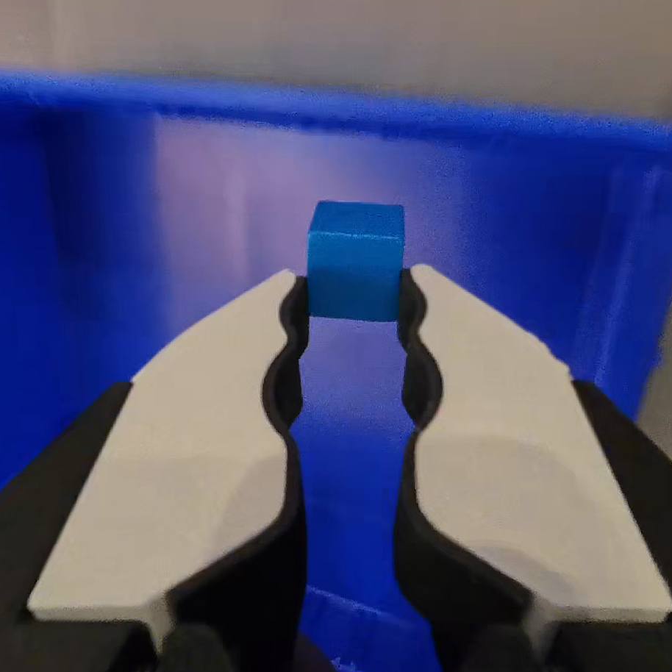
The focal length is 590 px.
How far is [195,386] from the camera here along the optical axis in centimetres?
9.3

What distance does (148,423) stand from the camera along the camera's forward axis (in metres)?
0.086

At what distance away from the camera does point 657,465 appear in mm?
78

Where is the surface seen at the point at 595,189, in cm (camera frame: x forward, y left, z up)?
(20.6, -9.3, 5.3)

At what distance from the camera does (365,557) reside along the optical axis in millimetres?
280

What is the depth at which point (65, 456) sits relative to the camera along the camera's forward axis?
8.1 cm

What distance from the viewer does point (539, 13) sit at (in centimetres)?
19.4

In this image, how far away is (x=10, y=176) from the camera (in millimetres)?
282

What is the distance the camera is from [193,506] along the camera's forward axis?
0.074m

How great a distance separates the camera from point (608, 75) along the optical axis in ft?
0.635

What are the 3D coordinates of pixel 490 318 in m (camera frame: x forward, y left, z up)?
(0.106, -0.028, 0.003)

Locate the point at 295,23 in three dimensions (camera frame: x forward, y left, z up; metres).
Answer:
(0.227, 0.015, 0.121)
